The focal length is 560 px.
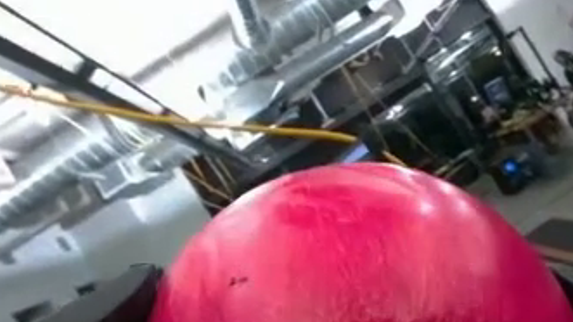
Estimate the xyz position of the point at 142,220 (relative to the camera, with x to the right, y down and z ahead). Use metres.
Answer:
(-1.164, 0.489, 4.616)

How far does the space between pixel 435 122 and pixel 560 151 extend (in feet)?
4.011

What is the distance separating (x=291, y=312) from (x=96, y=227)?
4.736 metres

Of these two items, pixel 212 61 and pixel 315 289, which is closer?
pixel 315 289

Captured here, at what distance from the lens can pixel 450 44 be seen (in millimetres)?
5120

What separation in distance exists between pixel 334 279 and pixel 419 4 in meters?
5.054

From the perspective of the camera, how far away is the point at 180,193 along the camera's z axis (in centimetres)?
473.6

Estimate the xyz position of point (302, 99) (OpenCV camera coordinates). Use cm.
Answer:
(15.3, -57.4, 535.7)

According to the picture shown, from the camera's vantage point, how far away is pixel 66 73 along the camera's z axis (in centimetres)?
230.9

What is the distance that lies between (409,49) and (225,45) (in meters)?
1.701

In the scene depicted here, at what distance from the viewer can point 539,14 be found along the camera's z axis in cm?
476.8

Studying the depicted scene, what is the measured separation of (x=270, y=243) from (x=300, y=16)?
4.703 metres

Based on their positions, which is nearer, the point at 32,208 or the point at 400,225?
the point at 400,225

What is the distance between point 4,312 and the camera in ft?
13.825

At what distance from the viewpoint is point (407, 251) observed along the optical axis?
3.09 inches

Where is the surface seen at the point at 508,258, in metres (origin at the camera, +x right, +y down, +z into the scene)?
(0.033, 0.014, 0.082)

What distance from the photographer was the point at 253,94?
202.11 inches

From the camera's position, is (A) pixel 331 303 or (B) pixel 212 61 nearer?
(A) pixel 331 303

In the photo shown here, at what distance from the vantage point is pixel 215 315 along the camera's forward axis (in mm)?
79

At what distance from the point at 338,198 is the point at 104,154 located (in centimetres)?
483.7

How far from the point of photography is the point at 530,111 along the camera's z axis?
16.348 ft
